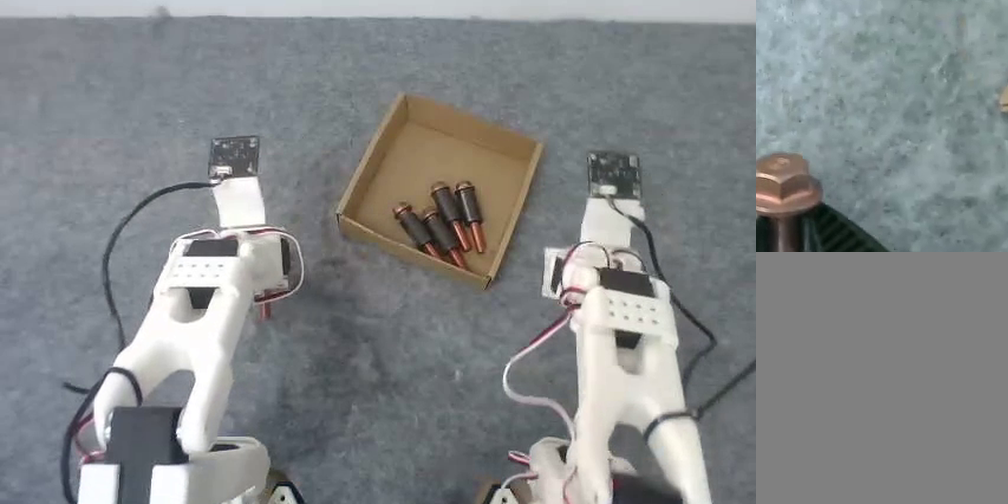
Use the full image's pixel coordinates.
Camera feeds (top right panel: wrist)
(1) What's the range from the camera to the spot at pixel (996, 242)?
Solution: About 14.0 centimeters
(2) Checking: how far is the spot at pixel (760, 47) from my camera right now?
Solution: About 12.7 centimeters
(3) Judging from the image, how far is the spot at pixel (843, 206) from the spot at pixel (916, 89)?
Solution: About 4.2 centimeters
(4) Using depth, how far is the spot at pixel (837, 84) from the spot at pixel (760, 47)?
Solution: About 2.6 centimeters
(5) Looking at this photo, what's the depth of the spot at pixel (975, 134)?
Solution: About 13.8 centimeters
